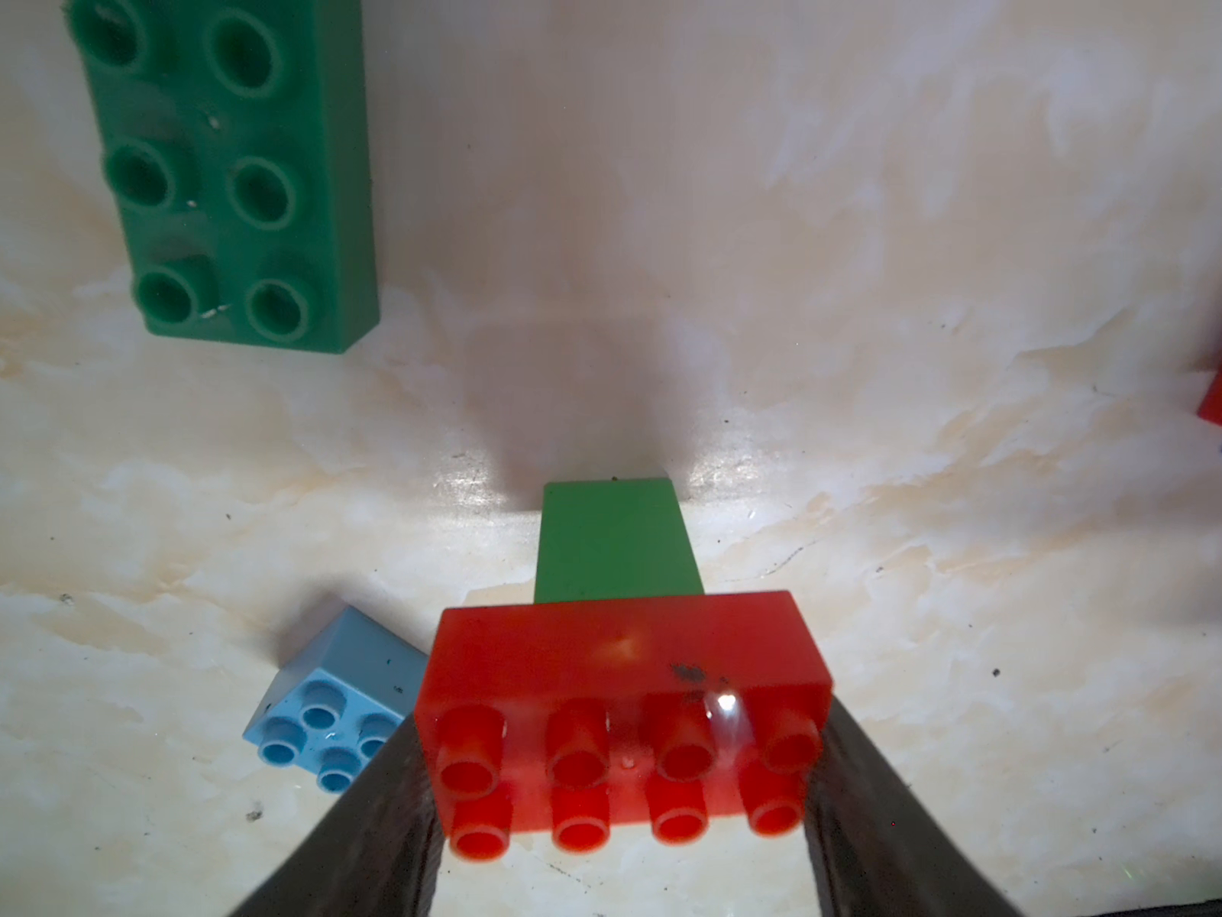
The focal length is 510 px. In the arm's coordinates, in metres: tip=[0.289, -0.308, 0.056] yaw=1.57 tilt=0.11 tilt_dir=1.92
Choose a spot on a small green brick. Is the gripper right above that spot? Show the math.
Small green brick: pixel (617, 540)
Where the gripper would land: (594, 564)
Offset right in the picture ≈ 0.003 m
Offset up in the picture ≈ 0.025 m
Picture right, in the arm's axes = (cos(yaw), sin(yaw)) = (cos(1.57), sin(1.57)) = (0.001, 1.000)
Picture up, in the arm's axes = (-sin(yaw), cos(yaw)) = (-1.000, 0.001)
Move = offset right * picture right + offset up * picture up = 0.003 * (0.001, 1.000) + 0.025 * (-1.000, 0.001) = (-0.025, 0.003) m
Goal = tip + move = (0.289, -0.308) + (-0.025, 0.003) = (0.264, -0.305) m
Distance to move = sqrt((-0.025)^2 + 0.003^2) = 0.025 m
Lined up (within 0.02 m)? 0.025 >= 0.02, so no
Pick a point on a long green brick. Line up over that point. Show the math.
Long green brick: pixel (232, 174)
Where the gripper would land: (594, 564)
Offset right in the picture ≈ -0.053 m
Offset up in the picture ≈ 0.089 m
Picture right, in the arm's axes = (cos(yaw), sin(yaw)) = (cos(1.57), sin(1.57)) = (0.001, 1.000)
Picture up, in the arm's axes = (-sin(yaw), cos(yaw)) = (-1.000, 0.001)
Move = offset right * picture right + offset up * picture up = -0.053 * (0.001, 1.000) + 0.089 * (-1.000, 0.001) = (-0.089, -0.053) m
Goal = tip + move = (0.289, -0.308) + (-0.089, -0.053) = (0.200, -0.361) m
Distance to move = sqrt((-0.089)^2 + (-0.053)^2) = 0.104 m
Already lined up (within 0.02 m)? 0.104 >= 0.02, so no
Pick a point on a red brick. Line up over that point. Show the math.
Red brick: pixel (623, 658)
Where the gripper would land: (594, 564)
Offset right in the picture ≈ 0.000 m
Offset up in the picture ≈ 0.032 m (measured in the arm's xy plane; from this camera angle, the point appears below the landing spot)
Picture right, in the arm's axes = (cos(yaw), sin(yaw)) = (cos(1.57), sin(1.57)) = (0.001, 1.000)
Picture up, in the arm's axes = (-sin(yaw), cos(yaw)) = (-1.000, 0.001)
Move = offset right * picture right + offset up * picture up = 0.000 * (0.001, 1.000) + 0.032 * (-1.000, 0.001) = (-0.032, 0.000) m
Goal = tip + move = (0.289, -0.308) + (-0.032, 0.000) = (0.257, -0.308) m
Distance to move = sqrt((-0.032)^2 + 0.000^2) = 0.032 m
Already lined up (within 0.02 m)? 0.032 >= 0.02, so no
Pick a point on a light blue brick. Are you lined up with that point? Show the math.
Light blue brick: pixel (332, 700)
Where the gripper would land: (594, 564)
Offset right in the picture ≈ -0.065 m
Offset up in the picture ≈ -0.016 m
Picture right, in the arm's axes = (cos(yaw), sin(yaw)) = (cos(1.57), sin(1.57)) = (0.001, 1.000)
Picture up, in the arm's axes = (-sin(yaw), cos(yaw)) = (-1.000, 0.001)
Move = offset right * picture right + offset up * picture up = -0.065 * (0.001, 1.000) + (-0.016) * (-1.000, 0.001) = (0.016, -0.065) m
Goal = tip + move = (0.289, -0.308) + (0.016, -0.065) = (0.305, -0.373) m
Distance to move = sqrt(0.016^2 + (-0.065)^2) = 0.067 m
Lined up (within 0.02 m)? 0.067 >= 0.02, so no
